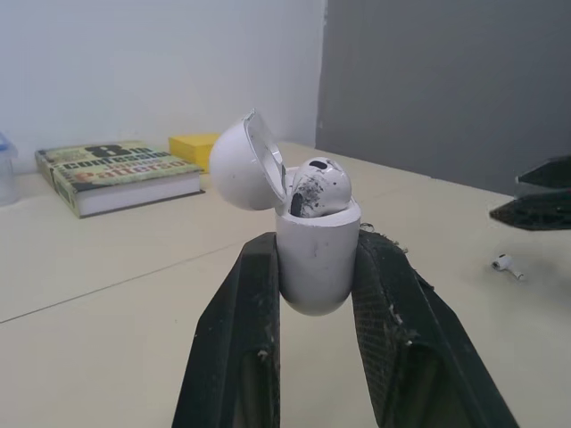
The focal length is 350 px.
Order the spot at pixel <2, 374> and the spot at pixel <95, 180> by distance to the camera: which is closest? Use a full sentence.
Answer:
The spot at pixel <2, 374> and the spot at pixel <95, 180> differ in depth, and the closer of them is the spot at pixel <2, 374>.
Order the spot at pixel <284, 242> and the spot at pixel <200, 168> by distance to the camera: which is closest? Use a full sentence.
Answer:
The spot at pixel <284, 242> and the spot at pixel <200, 168> differ in depth, and the closer of them is the spot at pixel <284, 242>.
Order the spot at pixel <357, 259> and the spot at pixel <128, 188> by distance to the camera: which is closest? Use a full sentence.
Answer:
The spot at pixel <357, 259> and the spot at pixel <128, 188> differ in depth, and the closer of them is the spot at pixel <357, 259>.
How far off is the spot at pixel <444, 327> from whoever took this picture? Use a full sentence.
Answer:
Along the camera's viewing axis, the spot at pixel <444, 327> is 6.1 centimeters out.
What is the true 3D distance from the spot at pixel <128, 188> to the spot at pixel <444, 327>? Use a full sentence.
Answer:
The distance separating the spot at pixel <128, 188> and the spot at pixel <444, 327> is roughly 41.2 centimeters.
